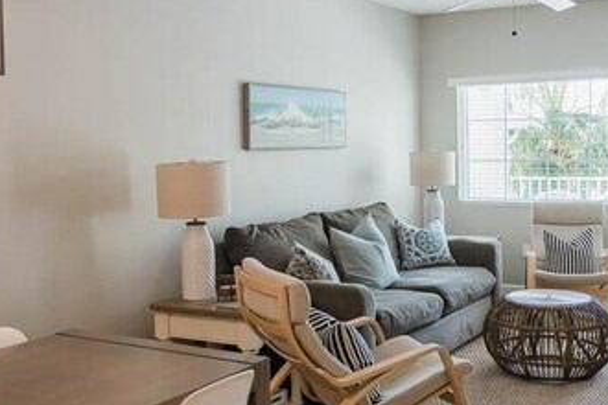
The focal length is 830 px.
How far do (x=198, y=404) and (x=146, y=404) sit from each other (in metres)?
0.17

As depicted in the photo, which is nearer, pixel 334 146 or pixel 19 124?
pixel 19 124

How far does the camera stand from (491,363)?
5081mm

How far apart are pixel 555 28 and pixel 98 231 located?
4.27 meters

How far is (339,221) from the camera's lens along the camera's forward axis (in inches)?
223

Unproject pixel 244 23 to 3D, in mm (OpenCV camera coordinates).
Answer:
(-369, -1119, 5186)

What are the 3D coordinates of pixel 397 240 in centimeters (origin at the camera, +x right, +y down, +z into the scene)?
(68, 27, 604)

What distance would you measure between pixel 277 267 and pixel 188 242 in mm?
693

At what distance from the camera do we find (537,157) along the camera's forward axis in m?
7.04

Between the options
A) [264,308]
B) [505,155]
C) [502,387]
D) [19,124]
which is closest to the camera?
[264,308]

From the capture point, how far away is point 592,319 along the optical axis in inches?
181

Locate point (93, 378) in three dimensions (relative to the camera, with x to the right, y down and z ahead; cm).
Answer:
(-58, 49, 238)

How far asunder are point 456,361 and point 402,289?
1600mm

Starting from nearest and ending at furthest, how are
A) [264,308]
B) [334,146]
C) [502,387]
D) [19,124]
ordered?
[264,308] → [19,124] → [502,387] → [334,146]

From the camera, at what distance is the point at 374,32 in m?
6.62

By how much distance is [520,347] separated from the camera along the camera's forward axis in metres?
4.69

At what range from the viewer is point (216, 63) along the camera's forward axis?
4977 mm

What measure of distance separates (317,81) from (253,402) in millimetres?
3756

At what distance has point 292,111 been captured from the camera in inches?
220

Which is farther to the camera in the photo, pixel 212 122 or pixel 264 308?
pixel 212 122

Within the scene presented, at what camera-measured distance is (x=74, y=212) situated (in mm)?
4083

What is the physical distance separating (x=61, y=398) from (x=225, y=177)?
2.15 meters

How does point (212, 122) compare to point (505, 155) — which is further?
point (505, 155)
